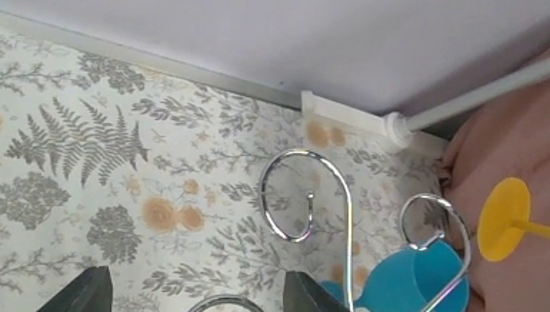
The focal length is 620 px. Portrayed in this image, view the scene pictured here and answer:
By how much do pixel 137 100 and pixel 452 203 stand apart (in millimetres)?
510

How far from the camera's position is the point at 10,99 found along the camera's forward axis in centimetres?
59.7

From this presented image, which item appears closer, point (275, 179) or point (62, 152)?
point (62, 152)

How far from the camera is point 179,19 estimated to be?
0.697m

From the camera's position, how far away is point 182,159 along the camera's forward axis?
0.702 metres

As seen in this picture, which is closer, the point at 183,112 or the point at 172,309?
the point at 172,309

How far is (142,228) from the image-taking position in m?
0.633

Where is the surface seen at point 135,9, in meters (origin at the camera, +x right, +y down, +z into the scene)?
(-0.154, -0.159, 0.672)

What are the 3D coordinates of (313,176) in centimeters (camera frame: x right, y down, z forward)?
(4.9, 2.9, 82.9)

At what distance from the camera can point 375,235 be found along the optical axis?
2.818 feet

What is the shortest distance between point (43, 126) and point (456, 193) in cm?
61.0

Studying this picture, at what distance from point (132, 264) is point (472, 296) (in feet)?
1.679

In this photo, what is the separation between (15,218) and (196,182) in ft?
0.710

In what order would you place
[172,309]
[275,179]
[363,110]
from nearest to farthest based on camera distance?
[172,309] < [275,179] < [363,110]

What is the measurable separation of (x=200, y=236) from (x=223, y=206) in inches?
2.06

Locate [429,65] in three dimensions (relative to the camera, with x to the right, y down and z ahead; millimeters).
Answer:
(204, -120, 863)

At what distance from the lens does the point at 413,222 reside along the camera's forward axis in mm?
924

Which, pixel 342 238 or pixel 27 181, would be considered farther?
pixel 342 238

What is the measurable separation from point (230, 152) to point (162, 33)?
162 millimetres

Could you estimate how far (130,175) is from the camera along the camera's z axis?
2.136 ft

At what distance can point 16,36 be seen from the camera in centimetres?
63.0

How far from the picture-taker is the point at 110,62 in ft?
2.276

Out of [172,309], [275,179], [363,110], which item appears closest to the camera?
[172,309]
